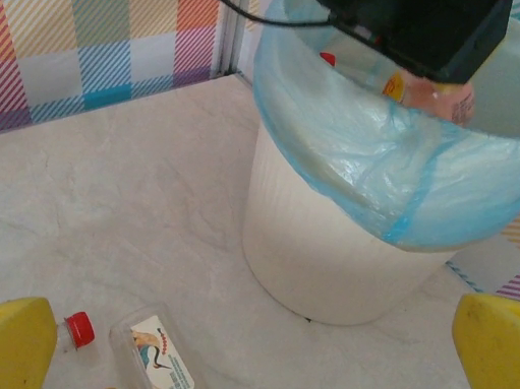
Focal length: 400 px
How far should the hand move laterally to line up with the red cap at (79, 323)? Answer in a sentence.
Seen from the wrist camera, the red cap at (79, 323) is offset from the fingertips by 6.1 inches left.

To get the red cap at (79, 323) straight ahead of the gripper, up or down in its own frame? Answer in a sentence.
In the gripper's own frame, the vertical direction toward the red cap at (79, 323) is down.

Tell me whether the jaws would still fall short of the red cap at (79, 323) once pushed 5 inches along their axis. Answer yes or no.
Yes.

